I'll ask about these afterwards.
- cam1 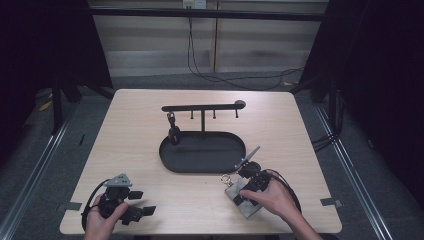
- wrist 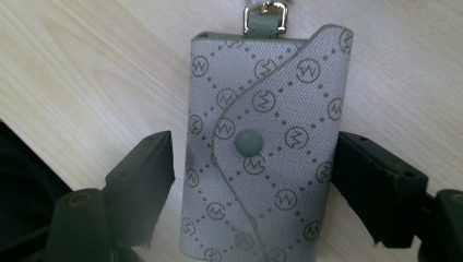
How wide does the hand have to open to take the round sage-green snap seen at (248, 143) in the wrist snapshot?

10 mm

